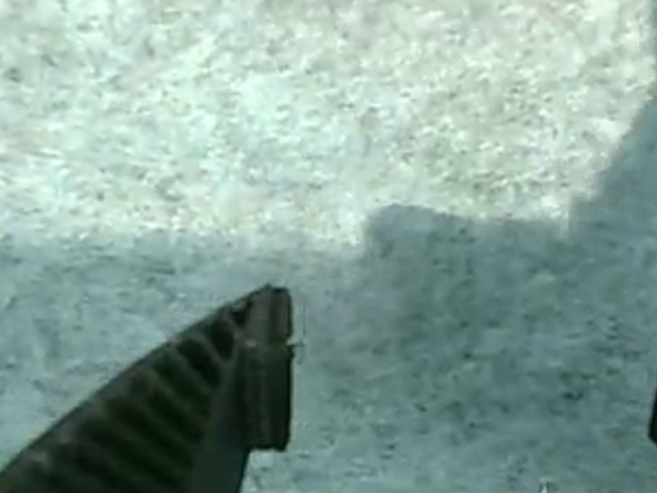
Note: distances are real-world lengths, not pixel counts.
The estimated distance from pixel (485, 354) to pixel (173, 365) is 8.5 cm.
Along the camera's viewing axis, pixel (151, 122) is 15.1 cm out.
From the look of it, pixel (540, 180) is 15.4 cm from the camera.
Along the camera's viewing axis, pixel (485, 354) is 18.3 cm out.
